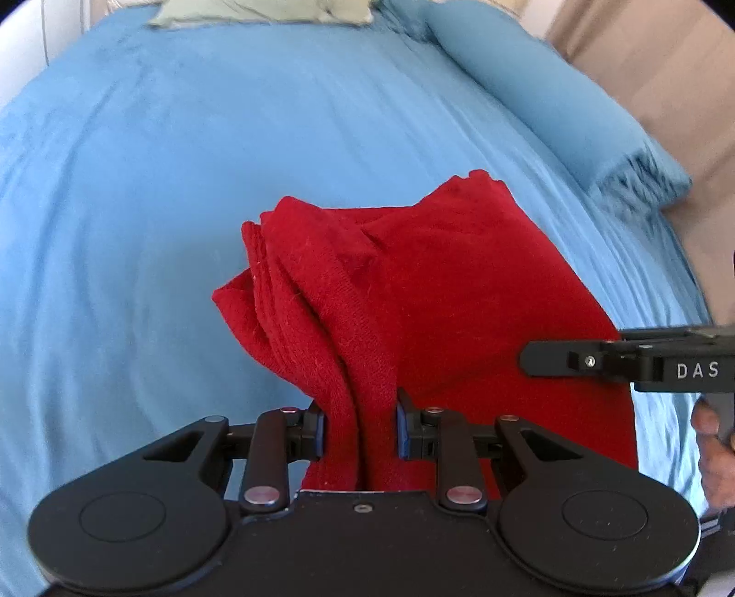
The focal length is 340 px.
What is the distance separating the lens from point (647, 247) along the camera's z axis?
1.841ft

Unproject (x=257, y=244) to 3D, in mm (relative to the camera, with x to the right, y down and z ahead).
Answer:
(-55, -39, 170)

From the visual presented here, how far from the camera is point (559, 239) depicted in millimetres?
432

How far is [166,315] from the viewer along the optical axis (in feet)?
0.780

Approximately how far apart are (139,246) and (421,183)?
32.7 cm

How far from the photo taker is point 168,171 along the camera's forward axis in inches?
12.16

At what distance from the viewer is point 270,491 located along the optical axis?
63 mm

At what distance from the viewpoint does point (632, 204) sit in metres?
0.575

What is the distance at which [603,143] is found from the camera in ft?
1.466

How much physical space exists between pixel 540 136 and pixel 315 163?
0.515m

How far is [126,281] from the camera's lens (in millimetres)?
239

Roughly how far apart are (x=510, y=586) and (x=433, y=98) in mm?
722

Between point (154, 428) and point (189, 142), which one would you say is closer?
point (154, 428)

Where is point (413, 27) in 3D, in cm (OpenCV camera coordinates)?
(16.3, -95.6, 80.4)

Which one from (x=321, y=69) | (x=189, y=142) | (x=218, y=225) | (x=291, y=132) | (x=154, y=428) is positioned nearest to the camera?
(x=154, y=428)

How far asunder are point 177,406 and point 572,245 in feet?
1.729

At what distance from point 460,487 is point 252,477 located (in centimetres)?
4.5

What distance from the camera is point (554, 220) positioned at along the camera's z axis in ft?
1.479

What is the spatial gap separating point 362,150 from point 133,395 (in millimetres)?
379

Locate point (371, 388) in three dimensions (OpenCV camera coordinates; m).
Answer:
(0.003, 0.028, 0.138)

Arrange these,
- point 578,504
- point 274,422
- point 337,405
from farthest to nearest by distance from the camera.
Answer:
point 337,405 → point 274,422 → point 578,504

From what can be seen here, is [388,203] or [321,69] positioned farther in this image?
[321,69]

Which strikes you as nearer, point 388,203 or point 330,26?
point 388,203
